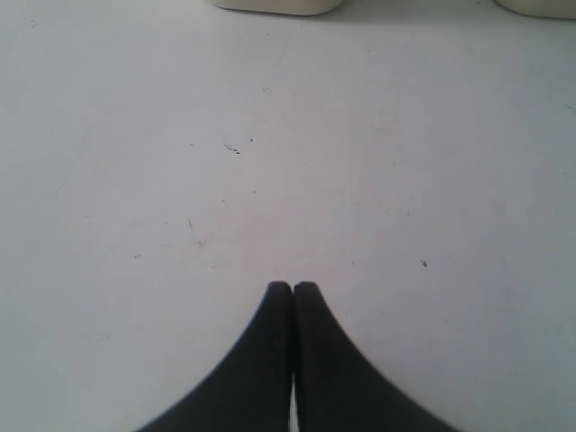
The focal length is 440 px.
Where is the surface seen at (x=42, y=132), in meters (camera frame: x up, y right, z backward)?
(0.046, -0.176, -0.324)

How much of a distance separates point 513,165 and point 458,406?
0.583 feet

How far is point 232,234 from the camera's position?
0.265 meters

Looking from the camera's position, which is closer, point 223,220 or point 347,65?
point 223,220

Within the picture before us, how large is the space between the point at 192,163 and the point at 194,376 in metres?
0.146

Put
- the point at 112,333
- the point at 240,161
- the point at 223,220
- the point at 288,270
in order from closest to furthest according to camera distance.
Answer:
the point at 112,333, the point at 288,270, the point at 223,220, the point at 240,161

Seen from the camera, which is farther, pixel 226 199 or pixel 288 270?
pixel 226 199

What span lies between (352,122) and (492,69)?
15.0 centimetres

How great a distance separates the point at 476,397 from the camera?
206 mm

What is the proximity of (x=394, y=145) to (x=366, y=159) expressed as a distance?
0.027 meters

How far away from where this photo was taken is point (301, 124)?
0.337 m

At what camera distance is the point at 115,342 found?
0.721 feet

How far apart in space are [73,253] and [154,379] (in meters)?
0.092

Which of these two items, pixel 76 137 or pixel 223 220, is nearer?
pixel 223 220

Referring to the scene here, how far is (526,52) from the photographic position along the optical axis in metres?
0.409

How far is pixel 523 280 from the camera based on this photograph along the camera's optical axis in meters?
0.249

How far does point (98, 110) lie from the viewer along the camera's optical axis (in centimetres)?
34.3

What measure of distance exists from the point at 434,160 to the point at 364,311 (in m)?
0.133

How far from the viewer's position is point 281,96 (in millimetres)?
360

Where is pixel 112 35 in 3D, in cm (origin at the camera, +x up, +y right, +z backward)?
(15.1, -16.4, -42.0)

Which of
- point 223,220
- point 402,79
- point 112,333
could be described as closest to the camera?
point 112,333

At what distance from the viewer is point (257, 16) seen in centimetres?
44.8

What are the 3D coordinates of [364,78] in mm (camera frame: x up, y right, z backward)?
(100, 66, -379)
